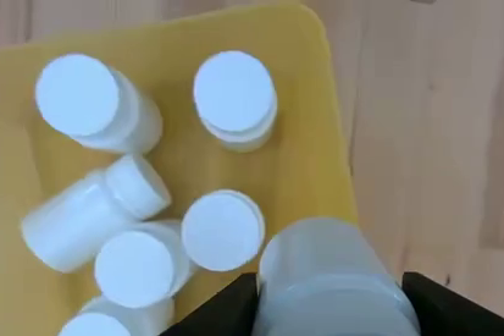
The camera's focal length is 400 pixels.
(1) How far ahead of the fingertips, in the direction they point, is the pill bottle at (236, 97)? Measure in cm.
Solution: 9.0 centimeters
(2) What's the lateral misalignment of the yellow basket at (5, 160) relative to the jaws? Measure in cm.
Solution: left: 19.1 centimeters
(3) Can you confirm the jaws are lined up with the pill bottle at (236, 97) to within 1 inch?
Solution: no
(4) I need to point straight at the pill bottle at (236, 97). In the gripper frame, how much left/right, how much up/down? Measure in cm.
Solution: left: 3.9 centimeters, up: 4.9 centimeters
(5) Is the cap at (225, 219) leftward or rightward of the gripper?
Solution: left
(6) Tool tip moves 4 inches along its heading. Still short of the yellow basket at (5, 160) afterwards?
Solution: yes
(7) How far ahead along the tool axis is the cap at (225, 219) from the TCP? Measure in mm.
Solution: 75 millimeters
